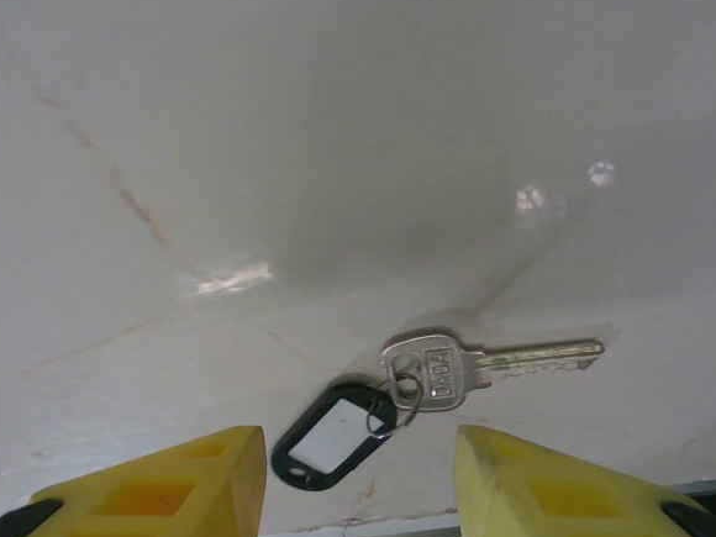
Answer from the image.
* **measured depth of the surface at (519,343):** 0.119 m.
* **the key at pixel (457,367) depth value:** 0.123 m.
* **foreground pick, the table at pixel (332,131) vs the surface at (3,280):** The table at pixel (332,131).
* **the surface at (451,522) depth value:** 0.156 m.
